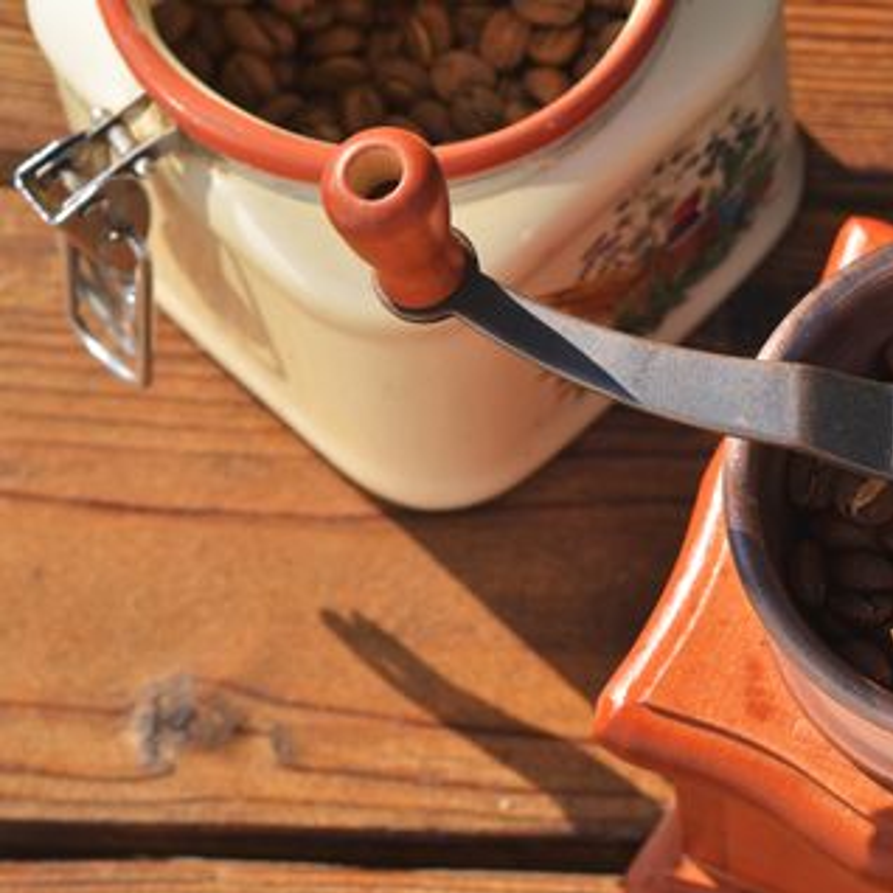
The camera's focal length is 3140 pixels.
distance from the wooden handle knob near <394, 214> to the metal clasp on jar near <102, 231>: 20.8 cm
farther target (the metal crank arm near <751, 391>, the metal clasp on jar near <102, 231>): the metal clasp on jar
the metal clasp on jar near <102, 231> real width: 2.3 cm
